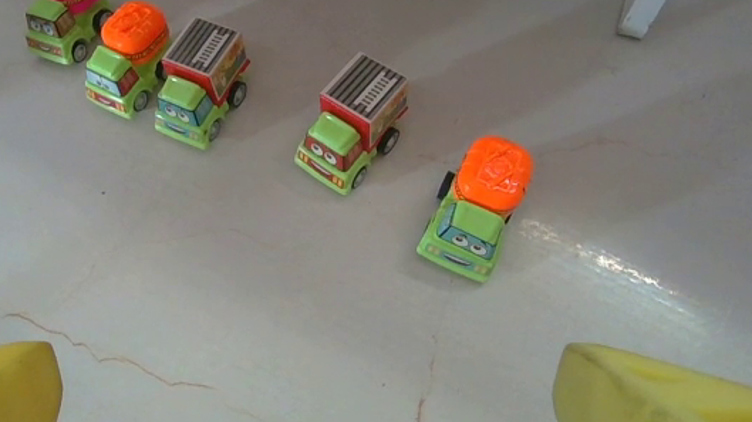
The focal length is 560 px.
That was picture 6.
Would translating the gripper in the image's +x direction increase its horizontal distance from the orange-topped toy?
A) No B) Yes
A)
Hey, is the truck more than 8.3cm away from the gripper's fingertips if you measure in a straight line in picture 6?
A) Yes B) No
A)
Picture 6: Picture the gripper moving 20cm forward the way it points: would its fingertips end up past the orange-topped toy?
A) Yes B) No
A)
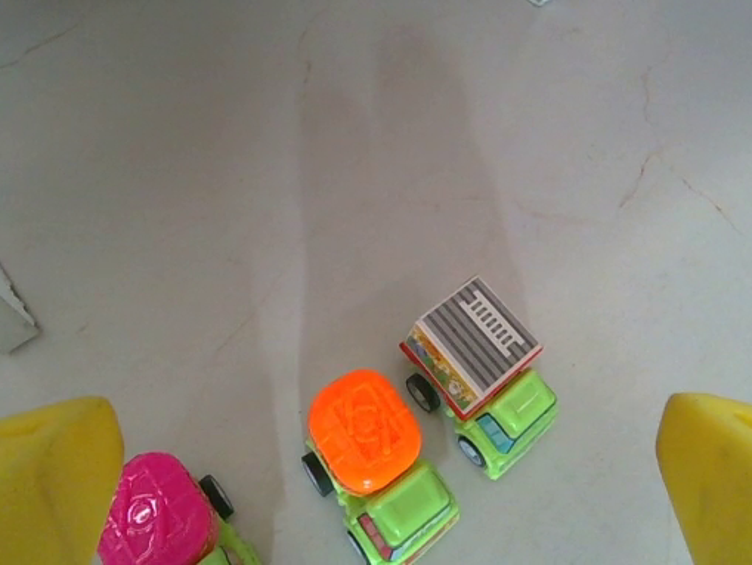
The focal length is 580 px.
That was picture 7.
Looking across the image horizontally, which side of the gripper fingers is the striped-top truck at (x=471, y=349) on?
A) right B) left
A)
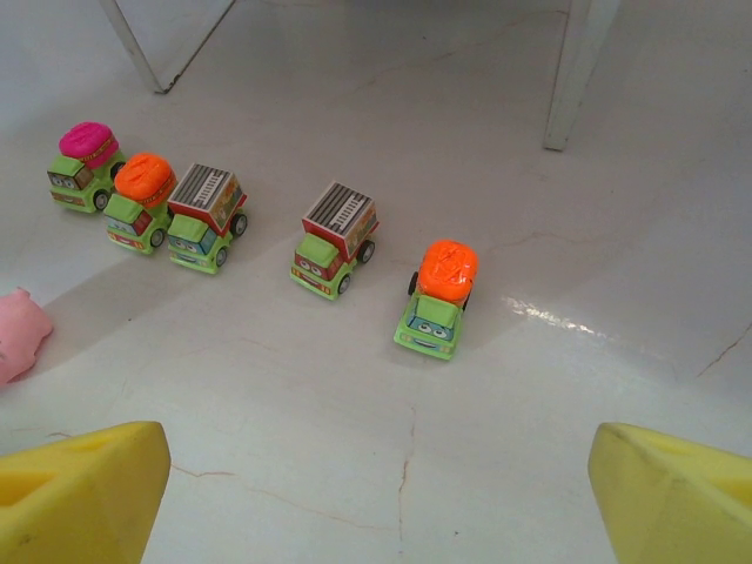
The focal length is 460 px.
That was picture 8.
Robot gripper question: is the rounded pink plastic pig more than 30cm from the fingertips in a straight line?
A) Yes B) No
B)
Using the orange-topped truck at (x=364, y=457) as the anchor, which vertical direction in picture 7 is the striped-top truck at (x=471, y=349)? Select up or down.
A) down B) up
B)
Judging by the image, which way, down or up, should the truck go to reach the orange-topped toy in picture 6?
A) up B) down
B)
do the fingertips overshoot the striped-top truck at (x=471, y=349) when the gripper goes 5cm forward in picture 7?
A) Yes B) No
B)
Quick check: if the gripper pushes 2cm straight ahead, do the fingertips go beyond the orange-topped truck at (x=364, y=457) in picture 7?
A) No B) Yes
A)
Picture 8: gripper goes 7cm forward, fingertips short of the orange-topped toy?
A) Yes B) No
A)
